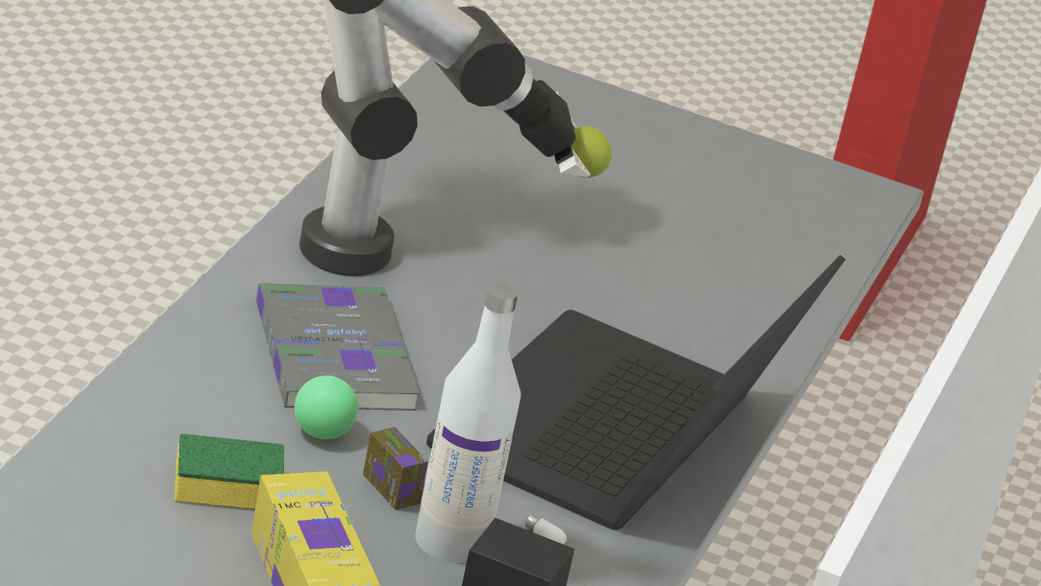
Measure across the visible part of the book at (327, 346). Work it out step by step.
Real span ≈ 15.0 cm
Opposite edges: (267, 345), (403, 348)
Span in pixels = √((403 − 267)² + (348 − 345)²) = 136 px
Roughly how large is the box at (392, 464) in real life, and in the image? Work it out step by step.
Real span ≈ 7.9 cm
Opposite edges: (369, 439), (421, 496)
Span in pixels = √((421 − 369)² + (496 − 439)²) = 77 px
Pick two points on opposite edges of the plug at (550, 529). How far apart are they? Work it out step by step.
Real span ≈ 4.7 cm
Opposite edges: (525, 520), (566, 536)
Span in pixels = √((566 − 525)² + (536 − 520)²) = 44 px
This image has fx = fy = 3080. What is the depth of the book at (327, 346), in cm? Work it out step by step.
Distance from the camera = focal length × real span / span in pixels = 3080 × 15.0 / 136 = 339.7 cm
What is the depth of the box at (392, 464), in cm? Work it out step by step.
Distance from the camera = focal length × real span / span in pixels = 3080 × 7.9 / 77 = 316.0 cm
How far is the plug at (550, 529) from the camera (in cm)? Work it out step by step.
Distance from the camera = focal length × real span / span in pixels = 3080 × 4.7 / 44 = 329.0 cm
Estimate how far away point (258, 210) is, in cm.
499.1
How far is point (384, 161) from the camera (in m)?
3.479
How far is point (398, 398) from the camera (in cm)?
329.8
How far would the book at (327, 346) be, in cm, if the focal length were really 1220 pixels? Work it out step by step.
Distance from the camera = focal length × real span / span in pixels = 1220 × 15.0 / 136 = 134.6 cm
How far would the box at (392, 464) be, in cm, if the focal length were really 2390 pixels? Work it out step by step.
Distance from the camera = focal length × real span / span in pixels = 2390 × 7.9 / 77 = 245.2 cm
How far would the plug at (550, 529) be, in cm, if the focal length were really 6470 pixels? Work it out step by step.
Distance from the camera = focal length × real span / span in pixels = 6470 × 4.7 / 44 = 691.1 cm
